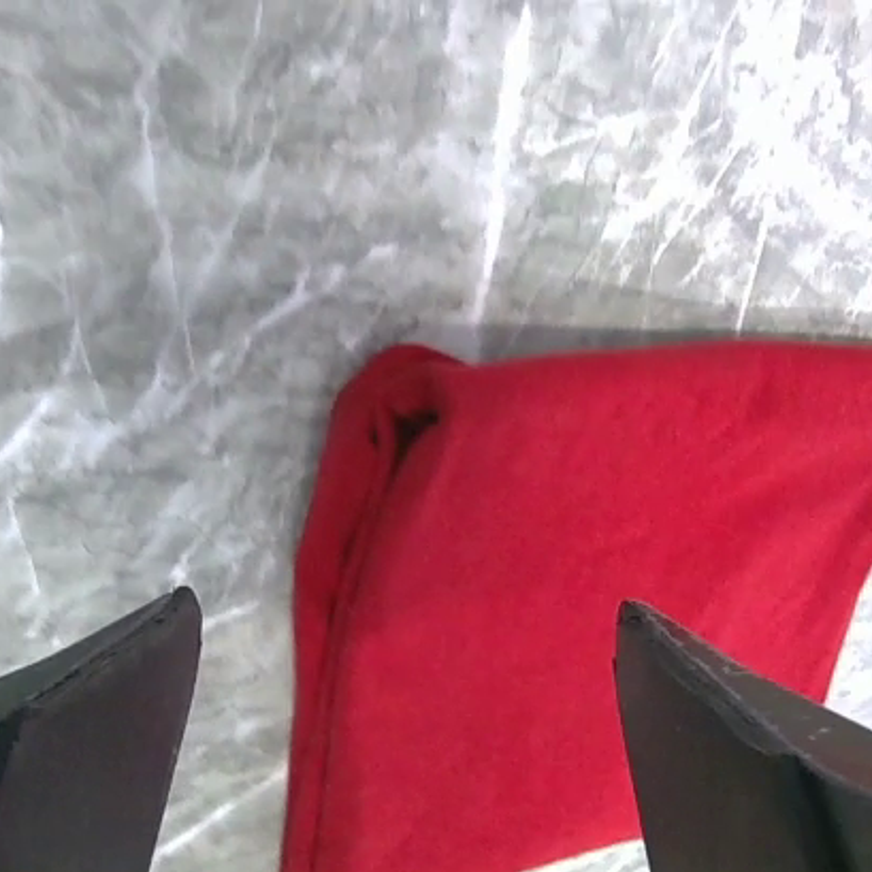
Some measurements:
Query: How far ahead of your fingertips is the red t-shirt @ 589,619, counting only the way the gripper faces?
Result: 7.0 cm
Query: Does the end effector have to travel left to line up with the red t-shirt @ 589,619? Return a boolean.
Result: False
